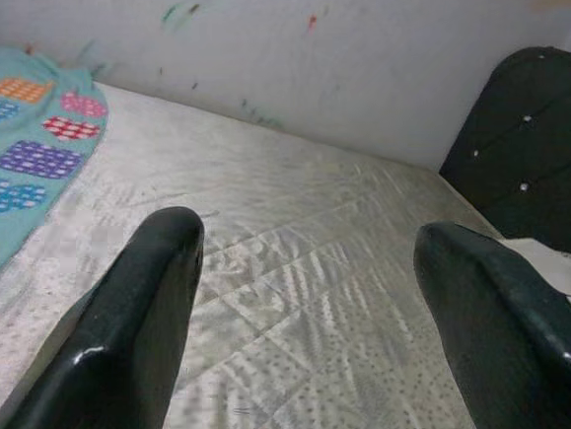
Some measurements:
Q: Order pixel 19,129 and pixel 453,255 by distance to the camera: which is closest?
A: Pixel 453,255.
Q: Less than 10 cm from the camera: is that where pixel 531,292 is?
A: yes
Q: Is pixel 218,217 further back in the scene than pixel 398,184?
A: no
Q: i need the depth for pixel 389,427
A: Somewhere near 53.2 cm.
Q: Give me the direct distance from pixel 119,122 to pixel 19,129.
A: Straight line: 24.4 cm.
